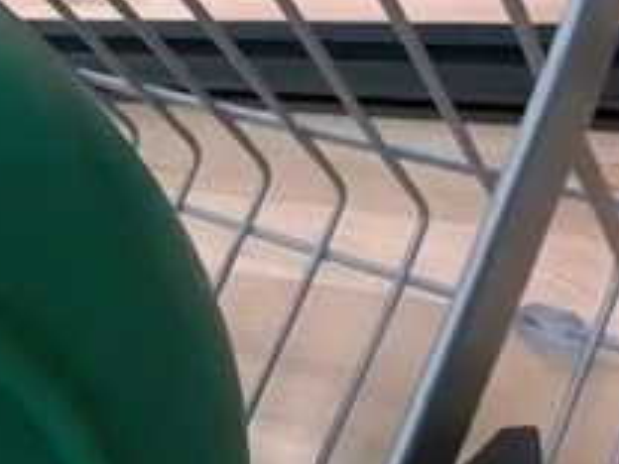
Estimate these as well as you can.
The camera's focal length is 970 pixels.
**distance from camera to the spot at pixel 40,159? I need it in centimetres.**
Approx. 16.7 cm.

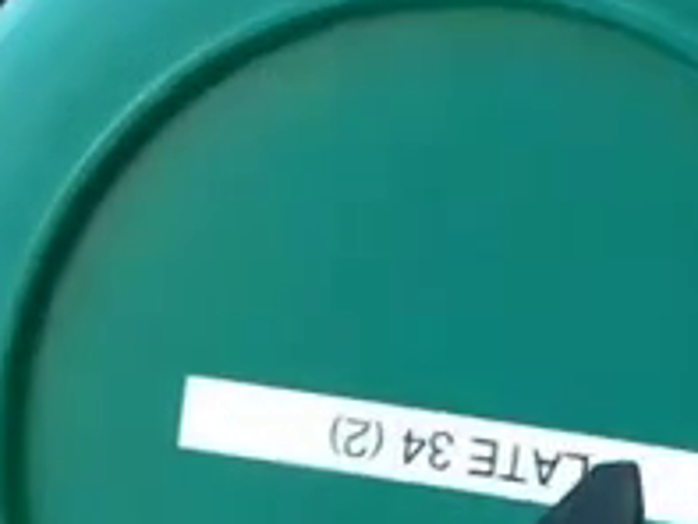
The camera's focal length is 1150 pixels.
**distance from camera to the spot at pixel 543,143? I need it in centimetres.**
Approx. 13.7 cm.

